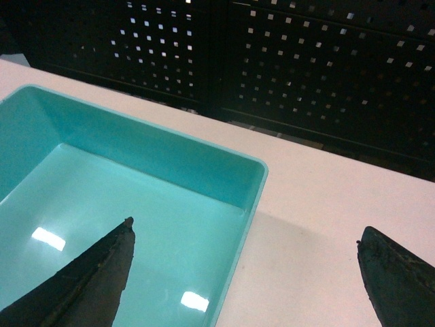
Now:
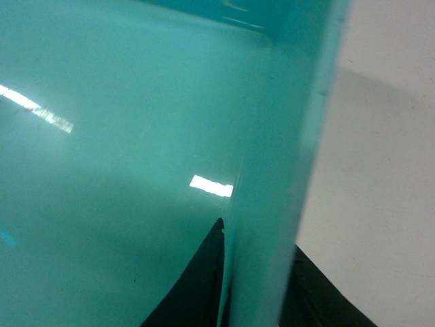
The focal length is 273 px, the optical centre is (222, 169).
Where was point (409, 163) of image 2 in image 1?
[304, 271]
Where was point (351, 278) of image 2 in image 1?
out of view
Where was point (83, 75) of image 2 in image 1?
[144, 235]
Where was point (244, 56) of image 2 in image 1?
[221, 223]
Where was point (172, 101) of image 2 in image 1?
[188, 246]
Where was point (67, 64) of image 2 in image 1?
[137, 230]
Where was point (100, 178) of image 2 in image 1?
[152, 288]
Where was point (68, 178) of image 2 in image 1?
[136, 289]
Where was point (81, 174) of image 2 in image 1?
[143, 286]
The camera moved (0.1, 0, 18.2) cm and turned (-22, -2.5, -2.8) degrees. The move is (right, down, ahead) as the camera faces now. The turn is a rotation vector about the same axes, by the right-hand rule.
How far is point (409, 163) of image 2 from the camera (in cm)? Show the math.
In image 1: (304, 271)
Lens distortion: small
With the camera's turn undone = (304, 271) rotated by (22, 2.5, 2.8) degrees = (309, 166)
Shift in x = 309 − 409 = -100 px
Pixels from centre = 309 − 222 = 87 px
Depth = (focal length × move right − pixels from centre × move ahead) ÷ shift = (273 × 0.1 − 87 × 18.2) ÷ (-100) = (27.3 − 1583.4) ÷ (-100) = -1556.1 ÷ (-100) = 15.6 cm
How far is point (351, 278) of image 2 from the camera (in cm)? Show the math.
In image 1: out of view, so can't triangulate
Depth ≈ 14.1 cm
